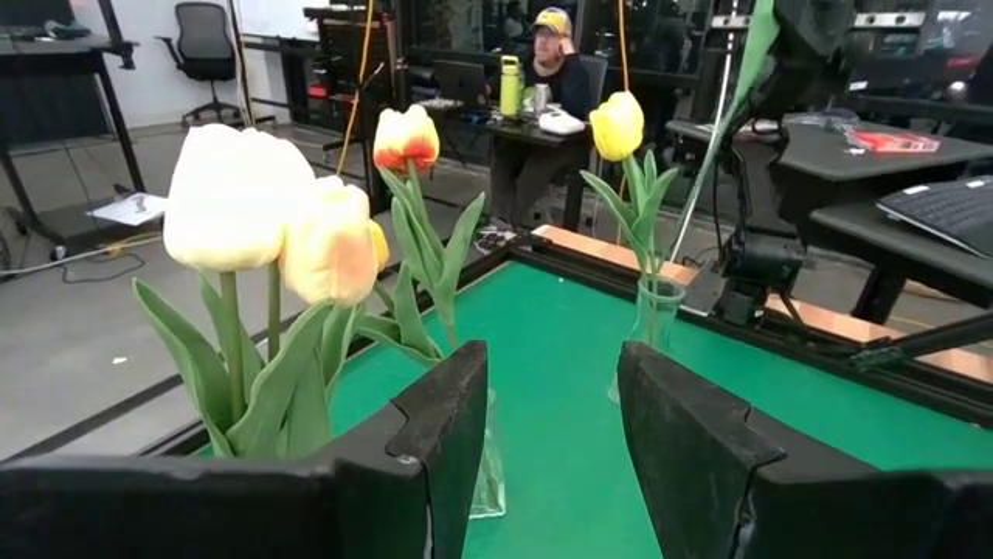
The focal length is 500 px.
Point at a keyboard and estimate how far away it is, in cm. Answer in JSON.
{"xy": [947, 208], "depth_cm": 88.4}
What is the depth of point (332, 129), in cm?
425.2
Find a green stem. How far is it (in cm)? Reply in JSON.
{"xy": [228, 281], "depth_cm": 16.4}
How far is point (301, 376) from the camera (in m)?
0.180
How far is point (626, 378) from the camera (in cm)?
9.8
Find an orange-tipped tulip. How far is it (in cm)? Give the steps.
Location: (405, 132)
Edges: (406, 111), (406, 171)
Apparent span = 171 - 111 = 60 px
Actual span: about 3.9 cm
Distance from the camera = focal length * actual span / apparent span = 500 * 3.9 / 60 = 32.5 cm
